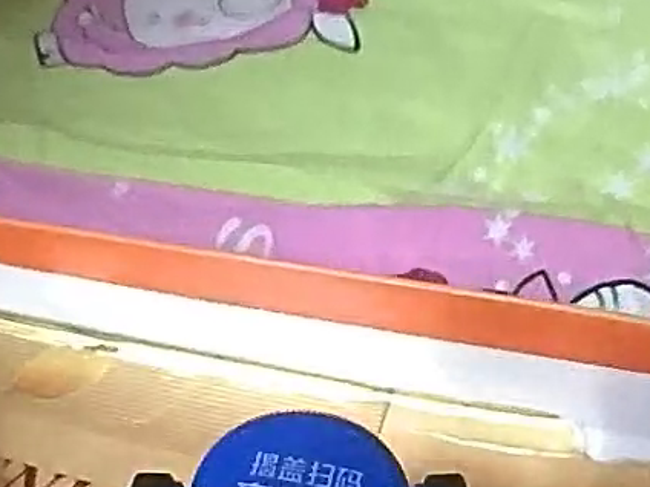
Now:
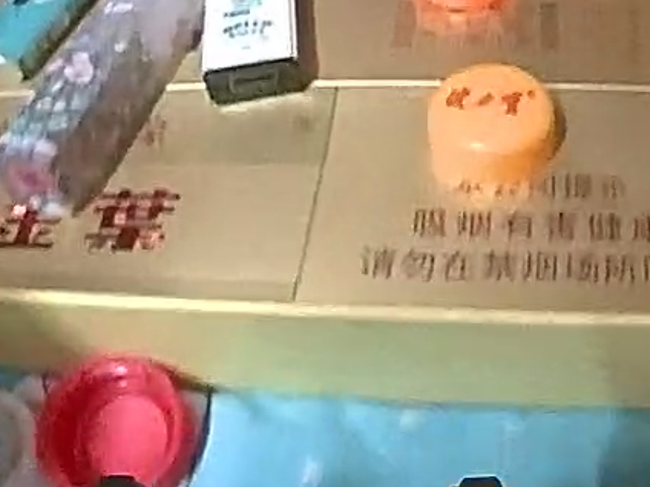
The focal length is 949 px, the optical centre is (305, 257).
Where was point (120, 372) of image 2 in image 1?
out of view
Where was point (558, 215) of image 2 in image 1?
out of view
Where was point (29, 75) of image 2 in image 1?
out of view
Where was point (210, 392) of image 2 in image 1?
out of view
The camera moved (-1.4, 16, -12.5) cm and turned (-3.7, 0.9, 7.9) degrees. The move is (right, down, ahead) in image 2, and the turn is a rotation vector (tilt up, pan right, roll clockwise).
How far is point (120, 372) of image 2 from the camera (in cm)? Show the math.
Same point in image 1: out of view, so can't triangulate
Estimated depth ≈ 18.8 cm
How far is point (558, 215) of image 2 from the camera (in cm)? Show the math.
Same point in image 1: out of view, so can't triangulate
Estimated depth ≈ 20.5 cm
